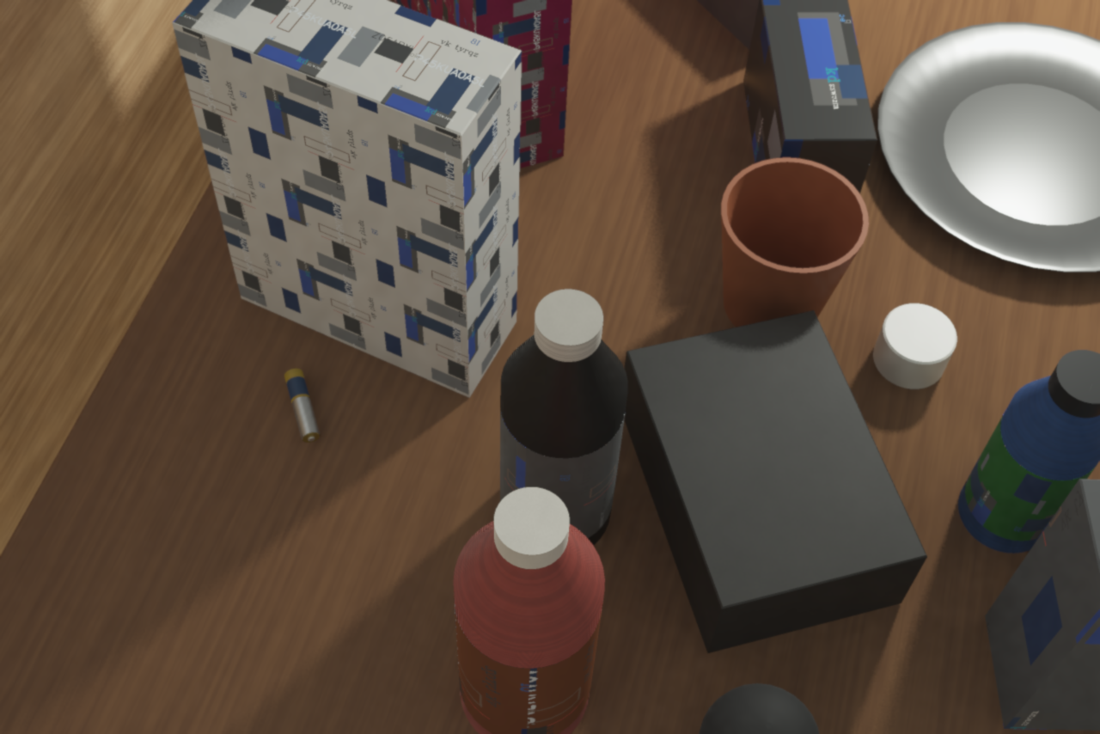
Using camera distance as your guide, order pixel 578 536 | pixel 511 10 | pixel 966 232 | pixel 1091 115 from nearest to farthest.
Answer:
pixel 578 536, pixel 511 10, pixel 966 232, pixel 1091 115

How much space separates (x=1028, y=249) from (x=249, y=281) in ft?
1.518

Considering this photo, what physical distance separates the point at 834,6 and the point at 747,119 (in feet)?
0.302

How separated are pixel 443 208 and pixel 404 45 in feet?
0.253

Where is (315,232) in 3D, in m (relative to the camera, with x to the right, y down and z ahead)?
(-0.122, -0.070, 0.762)

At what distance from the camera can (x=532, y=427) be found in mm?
669

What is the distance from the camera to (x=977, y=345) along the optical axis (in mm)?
856

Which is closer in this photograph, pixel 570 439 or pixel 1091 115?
pixel 570 439

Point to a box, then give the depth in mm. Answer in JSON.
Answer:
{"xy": [364, 173], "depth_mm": 699}

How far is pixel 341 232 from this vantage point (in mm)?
750

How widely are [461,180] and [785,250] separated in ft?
0.883

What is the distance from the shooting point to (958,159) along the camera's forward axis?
0.930 metres

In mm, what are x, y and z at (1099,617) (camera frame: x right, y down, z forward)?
(231, 105, 613)

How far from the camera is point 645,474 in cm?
79.6

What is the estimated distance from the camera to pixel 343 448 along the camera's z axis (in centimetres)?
80.6

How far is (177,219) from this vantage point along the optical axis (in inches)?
49.14

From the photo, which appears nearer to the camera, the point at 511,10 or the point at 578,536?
the point at 578,536

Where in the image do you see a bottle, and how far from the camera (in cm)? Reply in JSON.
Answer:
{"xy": [1035, 455], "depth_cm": 70.6}

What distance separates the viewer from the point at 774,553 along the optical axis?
0.715m
